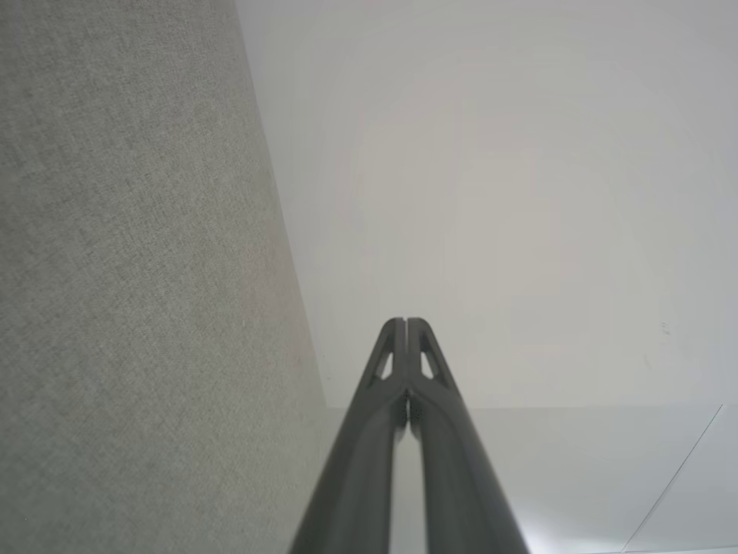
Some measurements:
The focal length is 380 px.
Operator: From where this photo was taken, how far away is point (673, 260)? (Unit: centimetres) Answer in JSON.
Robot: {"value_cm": 44.8}
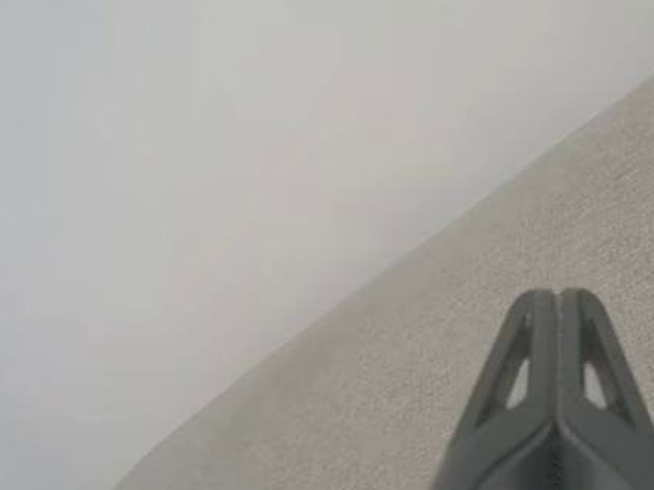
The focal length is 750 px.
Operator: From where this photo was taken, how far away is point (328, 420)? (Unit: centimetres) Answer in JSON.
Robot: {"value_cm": 42.6}
